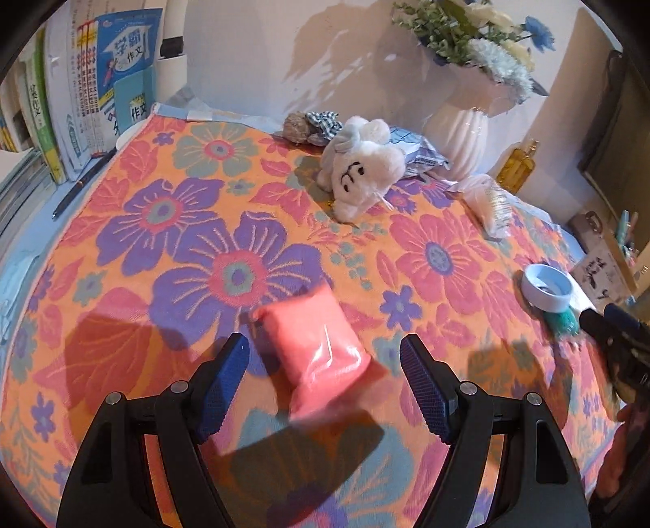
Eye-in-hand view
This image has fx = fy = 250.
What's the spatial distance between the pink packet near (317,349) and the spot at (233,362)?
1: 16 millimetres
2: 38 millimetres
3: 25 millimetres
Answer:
2
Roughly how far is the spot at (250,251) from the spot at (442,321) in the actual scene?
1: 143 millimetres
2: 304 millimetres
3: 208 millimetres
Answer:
1
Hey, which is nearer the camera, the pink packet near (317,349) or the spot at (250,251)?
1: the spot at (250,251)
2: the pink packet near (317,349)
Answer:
2
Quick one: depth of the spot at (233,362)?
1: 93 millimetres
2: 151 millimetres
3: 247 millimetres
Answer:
1
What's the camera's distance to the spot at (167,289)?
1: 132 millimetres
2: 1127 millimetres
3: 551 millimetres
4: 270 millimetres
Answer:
1
